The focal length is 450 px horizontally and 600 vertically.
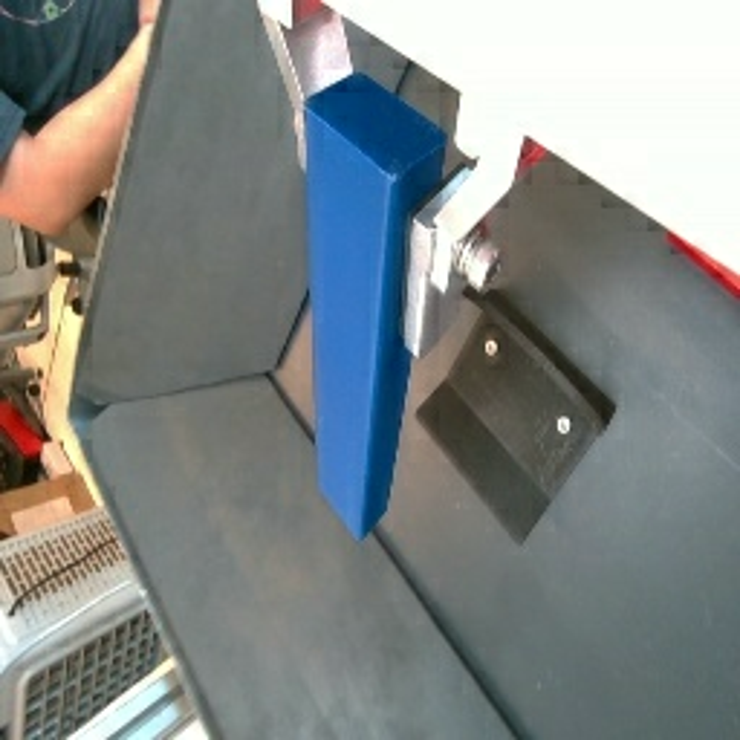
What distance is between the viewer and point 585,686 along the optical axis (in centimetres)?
37.4

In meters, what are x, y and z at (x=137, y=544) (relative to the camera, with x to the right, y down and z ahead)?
(-0.240, 0.141, 0.480)

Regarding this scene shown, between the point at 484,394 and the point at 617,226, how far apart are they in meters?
0.143

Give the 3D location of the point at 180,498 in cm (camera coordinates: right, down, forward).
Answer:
(-20.1, 10.7, 49.8)

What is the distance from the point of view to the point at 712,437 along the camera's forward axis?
1.040 ft

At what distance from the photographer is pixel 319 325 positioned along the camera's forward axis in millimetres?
158

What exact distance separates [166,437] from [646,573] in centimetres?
48.8

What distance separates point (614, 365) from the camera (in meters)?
0.348

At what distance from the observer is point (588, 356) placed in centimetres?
35.8

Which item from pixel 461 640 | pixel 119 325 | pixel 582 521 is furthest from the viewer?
pixel 119 325

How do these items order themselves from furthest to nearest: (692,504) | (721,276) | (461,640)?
(461,640) > (692,504) > (721,276)

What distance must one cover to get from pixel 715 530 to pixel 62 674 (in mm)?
1093

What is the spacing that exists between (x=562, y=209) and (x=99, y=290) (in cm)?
46.7

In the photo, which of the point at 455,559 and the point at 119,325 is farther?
the point at 119,325

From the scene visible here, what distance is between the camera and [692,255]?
0.303 metres

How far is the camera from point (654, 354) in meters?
0.333

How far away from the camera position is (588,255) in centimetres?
35.4

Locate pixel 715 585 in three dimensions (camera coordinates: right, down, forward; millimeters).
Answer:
(254, 116, 321)

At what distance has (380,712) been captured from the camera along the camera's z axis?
0.413m

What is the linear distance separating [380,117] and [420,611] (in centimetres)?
40.1

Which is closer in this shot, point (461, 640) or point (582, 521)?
point (582, 521)

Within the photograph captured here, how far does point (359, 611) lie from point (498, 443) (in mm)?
186

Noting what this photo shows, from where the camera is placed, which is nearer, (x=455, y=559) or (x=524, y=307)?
(x=524, y=307)
